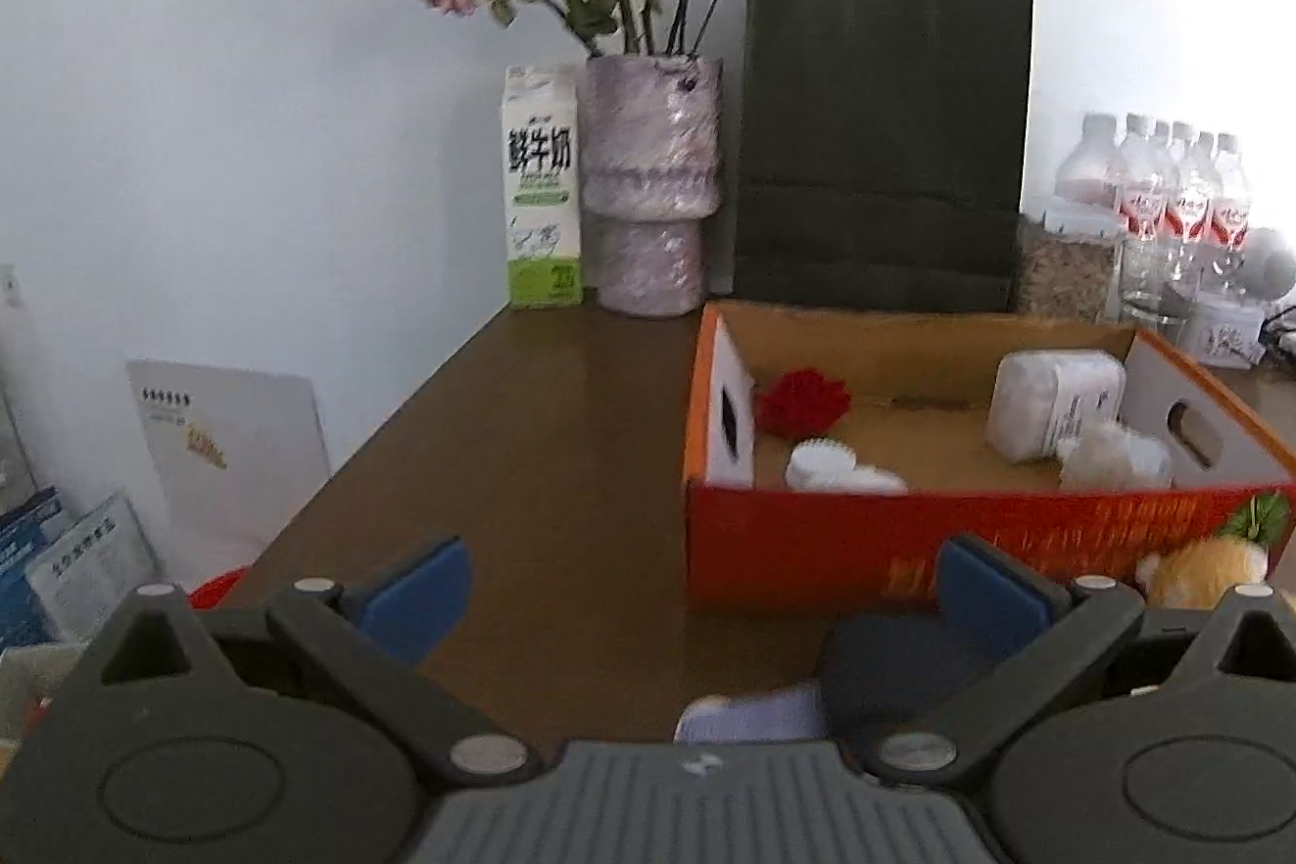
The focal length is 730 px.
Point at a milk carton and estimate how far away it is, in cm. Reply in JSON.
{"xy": [540, 121], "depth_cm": 63.9}
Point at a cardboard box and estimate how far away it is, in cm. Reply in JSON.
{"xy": [768, 546], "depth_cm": 29.6}
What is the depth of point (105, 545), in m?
0.998
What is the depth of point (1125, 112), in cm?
64.8
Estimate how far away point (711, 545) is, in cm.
29.8
